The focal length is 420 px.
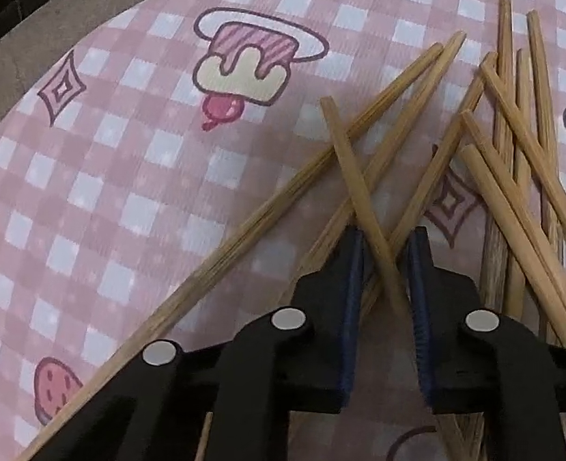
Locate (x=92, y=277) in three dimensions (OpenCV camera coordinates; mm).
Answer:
(-65, 18, 132)

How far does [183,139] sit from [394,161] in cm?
7.2

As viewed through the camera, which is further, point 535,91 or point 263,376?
point 535,91

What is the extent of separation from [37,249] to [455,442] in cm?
15.0

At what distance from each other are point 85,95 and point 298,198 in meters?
0.09

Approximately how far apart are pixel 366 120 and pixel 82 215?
105 mm

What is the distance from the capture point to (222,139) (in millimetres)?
139

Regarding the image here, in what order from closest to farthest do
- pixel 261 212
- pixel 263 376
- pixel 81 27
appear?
pixel 263 376 < pixel 261 212 < pixel 81 27

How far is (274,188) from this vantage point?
5.29 inches

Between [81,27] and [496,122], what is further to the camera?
[81,27]

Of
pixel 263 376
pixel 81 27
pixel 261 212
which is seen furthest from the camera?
pixel 81 27

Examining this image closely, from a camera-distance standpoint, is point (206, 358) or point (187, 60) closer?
point (206, 358)

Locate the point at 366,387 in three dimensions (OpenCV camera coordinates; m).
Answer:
(0.022, 0.048, 0.120)

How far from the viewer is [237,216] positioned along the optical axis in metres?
0.13

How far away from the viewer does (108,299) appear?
131 millimetres

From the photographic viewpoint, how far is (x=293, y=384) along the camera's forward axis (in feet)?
0.25

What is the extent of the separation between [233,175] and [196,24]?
0.07 metres

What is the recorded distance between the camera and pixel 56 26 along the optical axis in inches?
39.35

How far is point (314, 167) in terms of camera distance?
0.438ft

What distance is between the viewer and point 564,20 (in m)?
0.14

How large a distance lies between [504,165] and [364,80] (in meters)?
0.06

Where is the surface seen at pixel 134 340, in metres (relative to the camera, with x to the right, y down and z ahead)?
(-0.048, 0.036, 0.127)

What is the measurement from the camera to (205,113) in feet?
0.46
